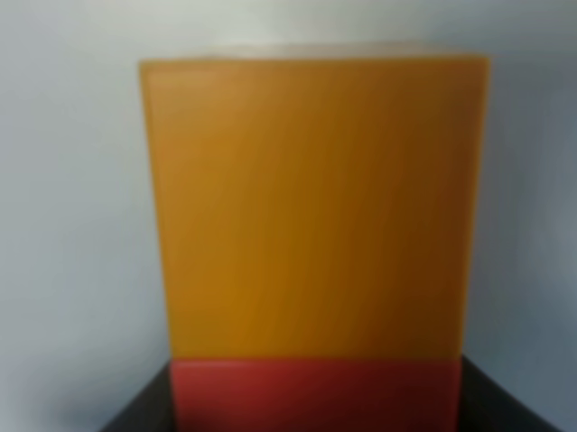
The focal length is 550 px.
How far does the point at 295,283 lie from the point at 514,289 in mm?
69

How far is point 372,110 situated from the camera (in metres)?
0.09

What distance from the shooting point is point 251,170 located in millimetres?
91

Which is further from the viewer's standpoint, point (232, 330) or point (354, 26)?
point (354, 26)

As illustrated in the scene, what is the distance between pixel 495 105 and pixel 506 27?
0.055 feet

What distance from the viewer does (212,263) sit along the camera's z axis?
0.10 metres

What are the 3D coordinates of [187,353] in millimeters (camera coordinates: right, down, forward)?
(-19, 26, 103)

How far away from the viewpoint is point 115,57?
4.93 inches

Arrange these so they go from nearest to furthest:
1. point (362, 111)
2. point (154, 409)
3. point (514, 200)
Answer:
point (362, 111), point (154, 409), point (514, 200)

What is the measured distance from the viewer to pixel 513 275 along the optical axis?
0.451ft

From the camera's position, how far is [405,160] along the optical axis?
90 mm

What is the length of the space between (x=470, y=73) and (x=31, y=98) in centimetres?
9.6

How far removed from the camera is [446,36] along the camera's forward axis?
4.82 inches

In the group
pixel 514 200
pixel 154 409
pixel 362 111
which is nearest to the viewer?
pixel 362 111

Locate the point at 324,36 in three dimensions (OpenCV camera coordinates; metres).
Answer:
(0.008, -0.040, 0.124)

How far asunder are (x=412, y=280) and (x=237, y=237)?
0.03 meters

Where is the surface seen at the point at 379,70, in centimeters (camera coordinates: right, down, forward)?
(1.4, -2.2, 8.5)

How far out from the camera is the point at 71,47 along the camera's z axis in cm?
12.5

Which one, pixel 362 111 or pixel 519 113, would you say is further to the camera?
pixel 519 113

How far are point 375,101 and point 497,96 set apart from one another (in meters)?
0.05

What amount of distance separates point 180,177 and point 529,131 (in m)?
0.08

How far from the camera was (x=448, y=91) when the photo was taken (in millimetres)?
86

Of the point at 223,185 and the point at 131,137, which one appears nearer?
the point at 223,185
